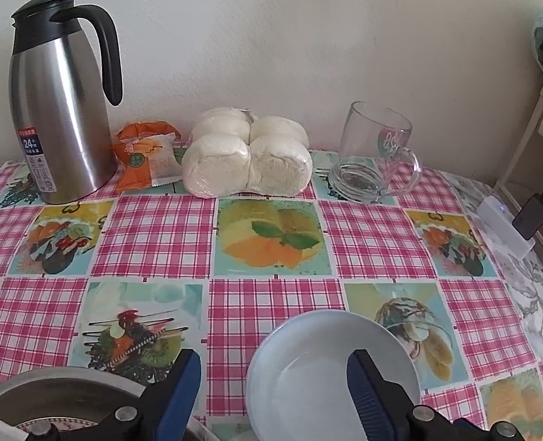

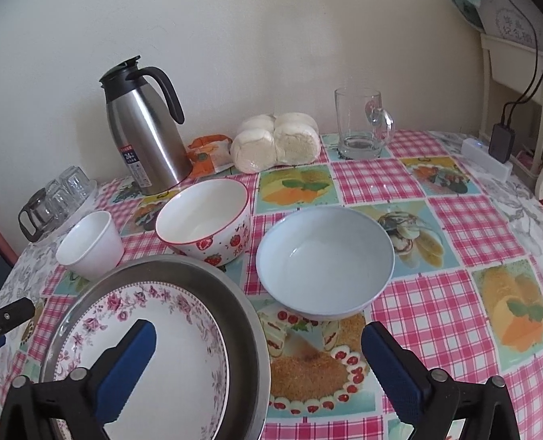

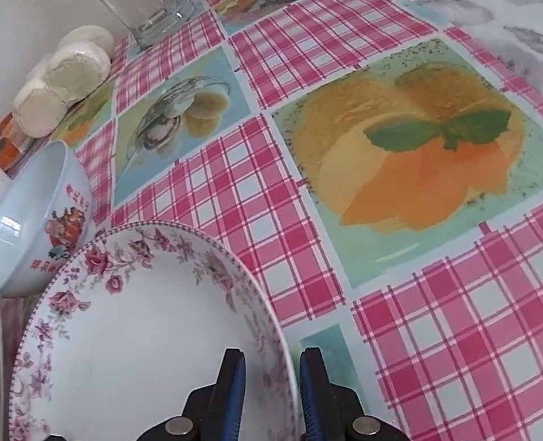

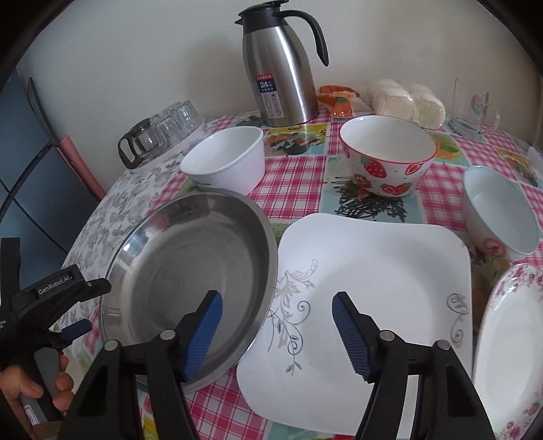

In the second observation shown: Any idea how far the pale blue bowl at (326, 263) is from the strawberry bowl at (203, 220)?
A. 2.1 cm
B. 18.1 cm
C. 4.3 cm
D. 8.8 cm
B
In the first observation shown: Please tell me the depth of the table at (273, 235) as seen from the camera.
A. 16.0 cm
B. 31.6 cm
B
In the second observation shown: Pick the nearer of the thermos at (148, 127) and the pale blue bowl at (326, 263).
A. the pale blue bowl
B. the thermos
A
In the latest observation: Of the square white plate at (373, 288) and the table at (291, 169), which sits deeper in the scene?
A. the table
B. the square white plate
A
